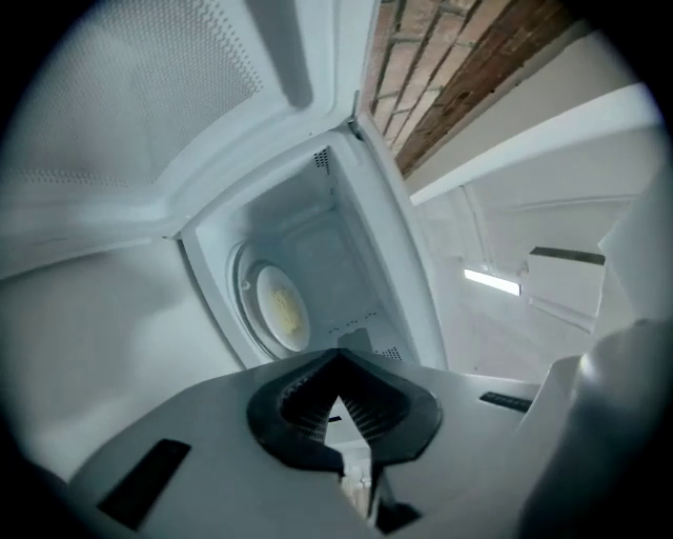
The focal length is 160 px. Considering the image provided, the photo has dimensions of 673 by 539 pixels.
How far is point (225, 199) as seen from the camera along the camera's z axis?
0.470 feet

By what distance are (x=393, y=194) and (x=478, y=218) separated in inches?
102.60

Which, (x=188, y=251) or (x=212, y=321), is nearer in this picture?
(x=188, y=251)

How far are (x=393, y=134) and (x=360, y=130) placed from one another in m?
0.36

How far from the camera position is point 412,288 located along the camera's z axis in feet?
0.49

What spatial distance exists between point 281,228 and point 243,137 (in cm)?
29.5

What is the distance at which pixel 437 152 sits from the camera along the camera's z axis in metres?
0.47

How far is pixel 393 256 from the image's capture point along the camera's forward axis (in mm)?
146

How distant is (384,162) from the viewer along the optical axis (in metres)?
0.13

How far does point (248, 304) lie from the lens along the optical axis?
0.615 feet

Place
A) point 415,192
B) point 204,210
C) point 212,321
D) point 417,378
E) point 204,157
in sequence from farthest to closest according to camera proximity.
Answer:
point 415,192 → point 212,321 → point 204,210 → point 204,157 → point 417,378

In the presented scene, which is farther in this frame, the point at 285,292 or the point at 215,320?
the point at 285,292

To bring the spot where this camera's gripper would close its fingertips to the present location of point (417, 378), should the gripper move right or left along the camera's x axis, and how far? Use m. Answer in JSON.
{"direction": "right", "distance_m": 0.030}

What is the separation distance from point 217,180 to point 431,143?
0.74 meters

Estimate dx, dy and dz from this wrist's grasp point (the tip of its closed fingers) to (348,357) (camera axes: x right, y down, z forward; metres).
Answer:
(0.000, 0.001, -0.019)

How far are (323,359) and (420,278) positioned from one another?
118 mm

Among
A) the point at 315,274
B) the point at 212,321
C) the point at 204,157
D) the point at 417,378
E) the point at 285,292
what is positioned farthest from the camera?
the point at 315,274

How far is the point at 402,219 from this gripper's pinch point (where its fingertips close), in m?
0.12

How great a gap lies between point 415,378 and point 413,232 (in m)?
0.12

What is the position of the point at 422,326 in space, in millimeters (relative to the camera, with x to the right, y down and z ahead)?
(93, 61, 155)

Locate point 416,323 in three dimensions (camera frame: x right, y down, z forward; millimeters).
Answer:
(86, 57, 155)

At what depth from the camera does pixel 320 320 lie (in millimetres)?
432

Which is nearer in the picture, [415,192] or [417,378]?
[417,378]

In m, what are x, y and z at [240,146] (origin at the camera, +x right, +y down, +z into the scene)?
(-0.076, -0.097, 0.095)

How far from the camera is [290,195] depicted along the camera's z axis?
220 millimetres

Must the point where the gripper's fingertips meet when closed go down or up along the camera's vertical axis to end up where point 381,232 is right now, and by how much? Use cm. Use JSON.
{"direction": "up", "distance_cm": 8.9}

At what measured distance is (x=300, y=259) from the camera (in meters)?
0.42
